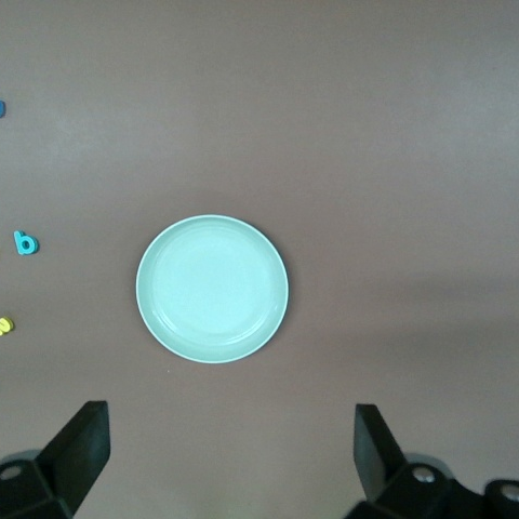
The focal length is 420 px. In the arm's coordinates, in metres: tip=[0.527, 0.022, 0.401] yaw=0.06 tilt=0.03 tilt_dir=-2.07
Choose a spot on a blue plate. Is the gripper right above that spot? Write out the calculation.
Blue plate: at (211, 280)
Where the gripper would land: (257, 263)
Error right in the image: about -0.063 m
Error up in the image: about -0.023 m
Image right, in the arm's axes = (cos(yaw), sin(yaw)) = (cos(0.06), sin(0.06)) = (0.998, 0.060)
Image up, in the arm's axes = (-sin(yaw), cos(yaw)) = (-0.060, 0.998)
Move = error right * image right + error up * image up = -0.063 * (0.998, 0.060) + (-0.023) * (-0.060, 0.998) = (-0.061, -0.027) m
New position = tip + move = (0.527, 0.022) + (-0.061, -0.027) = (0.466, -0.005) m
Distance to move = sqrt((-0.061)^2 + (-0.027)^2) = 0.067 m
Lined up (within 0.02 m)? 0.067 >= 0.02, so no
